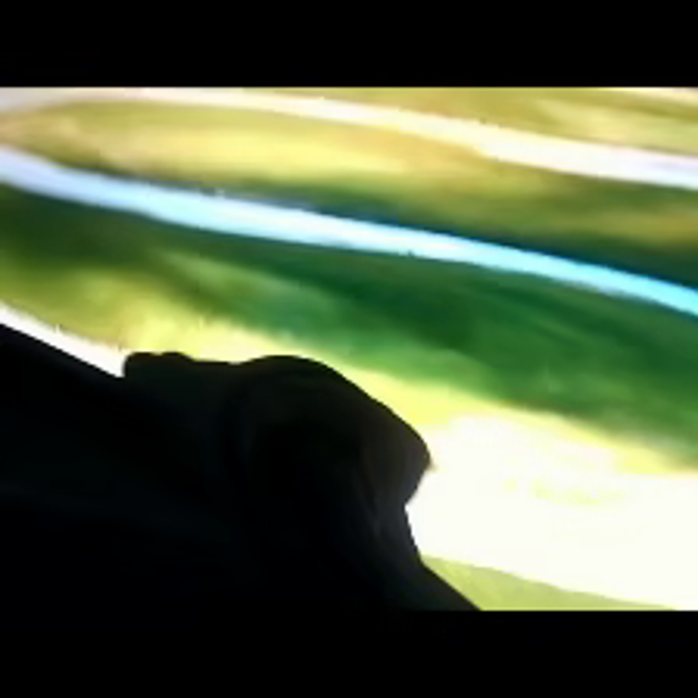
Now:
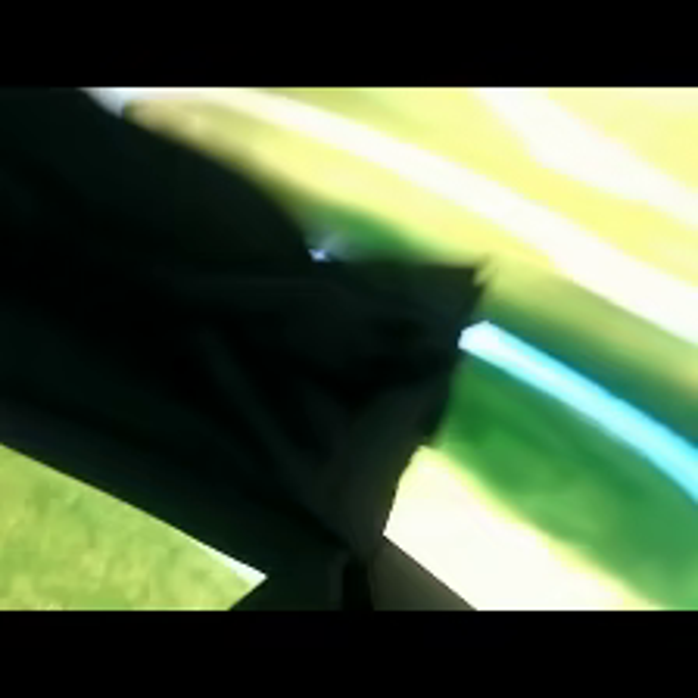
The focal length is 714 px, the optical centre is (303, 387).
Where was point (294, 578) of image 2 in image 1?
on the gripper
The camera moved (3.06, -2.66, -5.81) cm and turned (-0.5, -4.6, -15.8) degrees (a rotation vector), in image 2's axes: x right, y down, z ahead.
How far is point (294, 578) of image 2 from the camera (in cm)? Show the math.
Same point in image 1: it moves with the camera, so can't triangulate
Depth ≈ 15.0 cm
